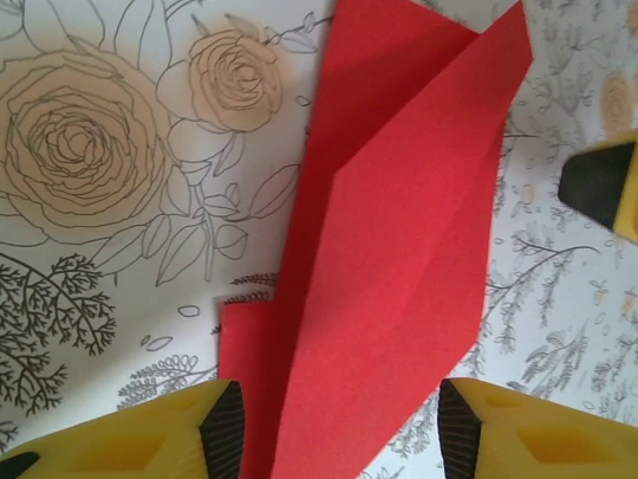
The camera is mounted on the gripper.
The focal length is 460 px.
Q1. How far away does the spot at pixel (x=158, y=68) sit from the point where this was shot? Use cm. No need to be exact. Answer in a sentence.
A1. From where the picture was taken, the spot at pixel (x=158, y=68) is about 11 cm away.

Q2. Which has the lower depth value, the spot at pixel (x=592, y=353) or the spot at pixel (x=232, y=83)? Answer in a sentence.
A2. Weighing the spot at pixel (x=592, y=353) against the spot at pixel (x=232, y=83) for camera distance, the nearer is the spot at pixel (x=232, y=83).

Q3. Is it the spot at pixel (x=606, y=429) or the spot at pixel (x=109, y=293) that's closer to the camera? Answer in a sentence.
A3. Out of the spot at pixel (x=606, y=429) and the spot at pixel (x=109, y=293), closest to the camera is the spot at pixel (x=606, y=429).

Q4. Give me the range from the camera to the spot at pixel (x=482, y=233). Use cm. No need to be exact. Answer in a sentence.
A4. From the look of it, the spot at pixel (x=482, y=233) is 18 cm from the camera.

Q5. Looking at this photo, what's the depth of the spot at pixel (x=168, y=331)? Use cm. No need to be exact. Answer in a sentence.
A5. The estimated depth of the spot at pixel (x=168, y=331) from the camera is 12 cm.

